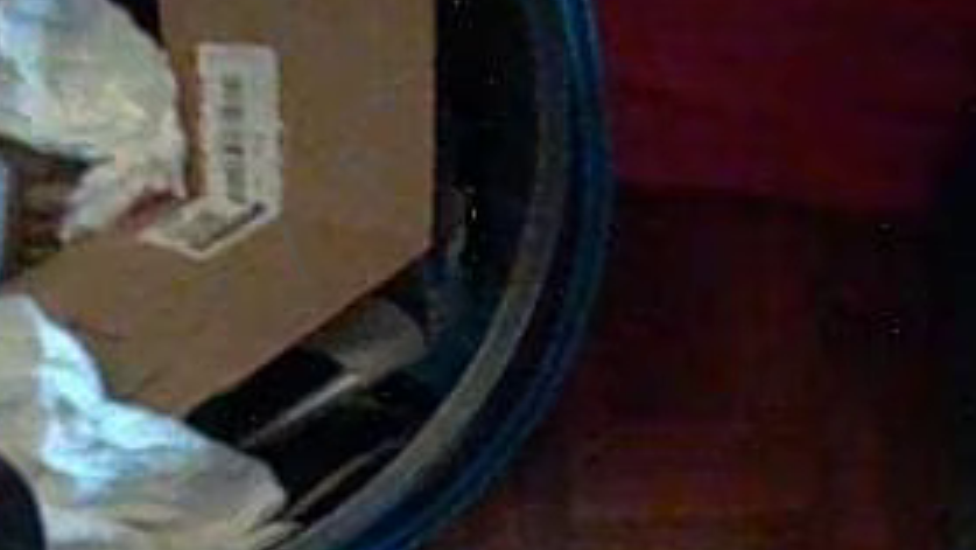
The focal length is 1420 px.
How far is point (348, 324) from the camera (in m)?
0.49
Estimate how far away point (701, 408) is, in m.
0.67
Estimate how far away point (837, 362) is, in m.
0.67
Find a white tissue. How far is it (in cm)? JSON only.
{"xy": [75, 82], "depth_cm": 55.0}
